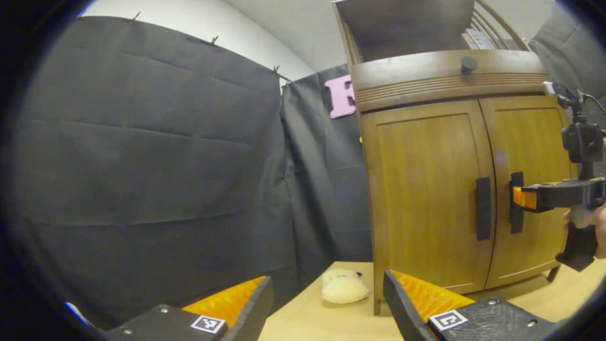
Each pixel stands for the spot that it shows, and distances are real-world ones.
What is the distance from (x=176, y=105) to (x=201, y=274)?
580 millimetres

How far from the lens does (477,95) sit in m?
0.226

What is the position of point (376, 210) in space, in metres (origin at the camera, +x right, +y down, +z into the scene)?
(0.114, 0.072, 0.309)

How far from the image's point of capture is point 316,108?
0.885 metres

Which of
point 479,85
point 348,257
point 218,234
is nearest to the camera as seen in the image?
point 479,85

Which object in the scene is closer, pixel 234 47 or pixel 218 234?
pixel 218 234

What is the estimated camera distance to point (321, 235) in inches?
32.37

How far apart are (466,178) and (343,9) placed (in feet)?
1.795

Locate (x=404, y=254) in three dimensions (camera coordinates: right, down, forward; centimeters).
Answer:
(16.2, 15.7, 28.9)

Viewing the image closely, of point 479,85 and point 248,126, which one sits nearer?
point 479,85

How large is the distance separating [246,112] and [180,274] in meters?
0.669

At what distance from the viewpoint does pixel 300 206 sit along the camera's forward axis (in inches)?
33.75

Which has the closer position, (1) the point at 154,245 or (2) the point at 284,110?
(1) the point at 154,245

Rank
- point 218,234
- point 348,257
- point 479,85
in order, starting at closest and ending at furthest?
point 479,85
point 218,234
point 348,257

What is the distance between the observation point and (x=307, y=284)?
81.1 centimetres

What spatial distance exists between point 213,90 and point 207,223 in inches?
19.72

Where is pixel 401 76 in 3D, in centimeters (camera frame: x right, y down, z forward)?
(16.0, -17.9, 29.0)

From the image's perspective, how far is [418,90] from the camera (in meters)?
0.275

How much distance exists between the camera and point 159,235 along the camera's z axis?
0.447m

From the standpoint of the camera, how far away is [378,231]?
0.307m

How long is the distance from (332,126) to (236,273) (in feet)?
2.402

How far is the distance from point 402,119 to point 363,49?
0.430 metres

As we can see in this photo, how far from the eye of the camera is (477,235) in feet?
0.770
